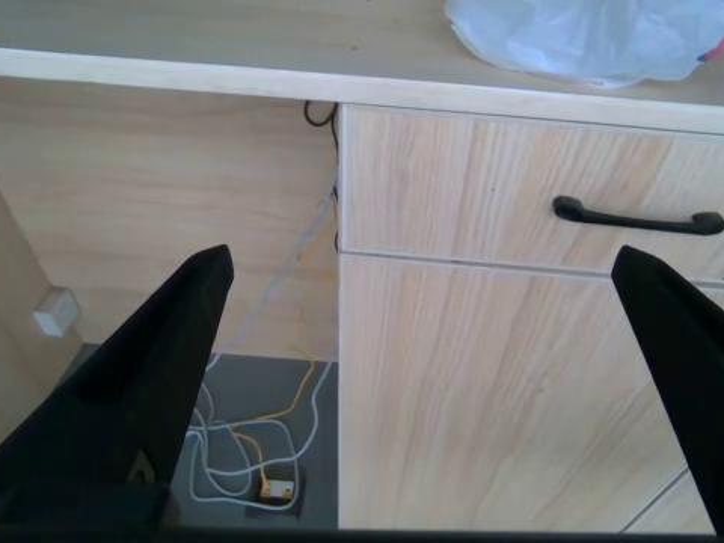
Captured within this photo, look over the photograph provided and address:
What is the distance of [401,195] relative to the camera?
1.155 ft

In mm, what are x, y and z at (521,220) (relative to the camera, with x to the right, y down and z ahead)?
(118, -37, 360)

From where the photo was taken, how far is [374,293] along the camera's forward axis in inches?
16.57

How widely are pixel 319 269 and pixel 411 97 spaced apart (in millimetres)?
782

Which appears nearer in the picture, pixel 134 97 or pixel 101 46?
pixel 101 46

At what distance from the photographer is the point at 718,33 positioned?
0.925 feet

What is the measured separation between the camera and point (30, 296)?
43.80 inches

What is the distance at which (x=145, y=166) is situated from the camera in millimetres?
942

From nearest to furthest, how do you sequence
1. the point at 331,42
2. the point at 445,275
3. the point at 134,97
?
the point at 331,42 → the point at 445,275 → the point at 134,97

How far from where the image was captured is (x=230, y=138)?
888mm

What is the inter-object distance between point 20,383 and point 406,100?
3.805 ft

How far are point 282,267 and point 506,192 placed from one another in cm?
79.0

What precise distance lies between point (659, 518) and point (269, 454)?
767mm

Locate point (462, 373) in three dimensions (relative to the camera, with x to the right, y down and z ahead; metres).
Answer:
(0.101, 0.102, 0.491)

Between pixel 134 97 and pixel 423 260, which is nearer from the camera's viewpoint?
pixel 423 260

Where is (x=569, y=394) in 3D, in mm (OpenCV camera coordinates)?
(215, 128, 501)

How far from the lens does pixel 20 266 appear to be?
3.527 feet

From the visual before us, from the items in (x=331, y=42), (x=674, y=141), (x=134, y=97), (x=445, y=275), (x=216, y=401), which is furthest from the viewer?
(x=216, y=401)

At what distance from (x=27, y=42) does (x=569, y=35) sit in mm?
352

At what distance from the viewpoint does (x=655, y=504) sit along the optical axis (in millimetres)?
672

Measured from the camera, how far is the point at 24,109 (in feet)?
2.90

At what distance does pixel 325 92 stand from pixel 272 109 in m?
0.56

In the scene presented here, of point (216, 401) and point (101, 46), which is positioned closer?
point (101, 46)
